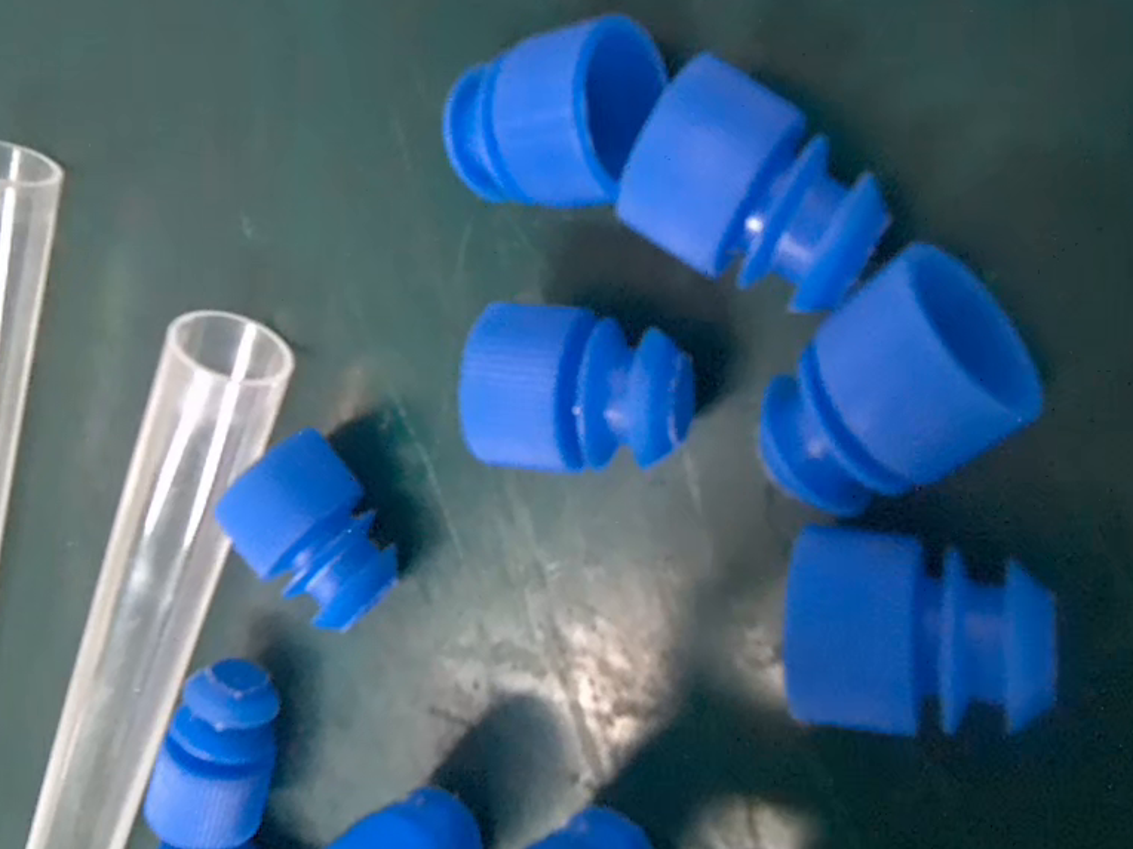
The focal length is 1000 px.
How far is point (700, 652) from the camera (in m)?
0.11
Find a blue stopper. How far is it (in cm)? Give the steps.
Pixel: (915, 378)
Endpoints: (783, 488), (1001, 308)
Size in the image = √((1001 - 783)² + (488 - 308)²) = 283 px
Real size ≈ 2.2 cm
Depth = focal length × real size / size in the image = 1000 × 2.2 / 283 = 7.8 cm
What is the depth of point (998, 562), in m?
0.09
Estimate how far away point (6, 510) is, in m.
0.17
